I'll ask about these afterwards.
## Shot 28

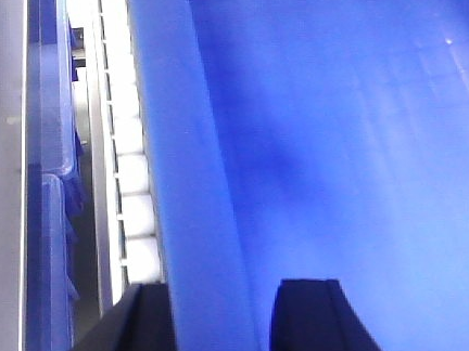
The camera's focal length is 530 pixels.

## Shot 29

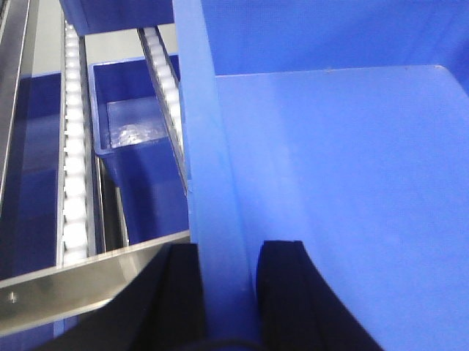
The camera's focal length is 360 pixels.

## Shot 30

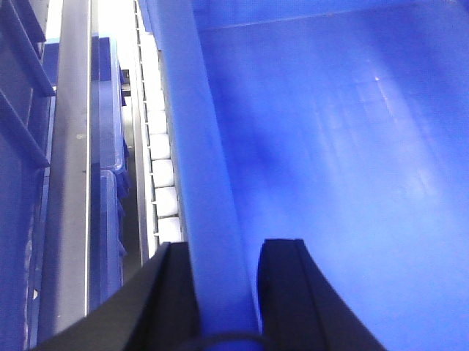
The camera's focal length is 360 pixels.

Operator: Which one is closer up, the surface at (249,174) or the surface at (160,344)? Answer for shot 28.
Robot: the surface at (160,344)
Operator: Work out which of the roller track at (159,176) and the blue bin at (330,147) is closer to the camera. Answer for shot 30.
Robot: the blue bin
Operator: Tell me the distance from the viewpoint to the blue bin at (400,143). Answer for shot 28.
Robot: 303 millimeters
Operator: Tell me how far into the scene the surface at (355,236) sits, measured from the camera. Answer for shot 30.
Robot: 273 millimeters
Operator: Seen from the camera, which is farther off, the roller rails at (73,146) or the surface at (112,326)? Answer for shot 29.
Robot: the roller rails at (73,146)
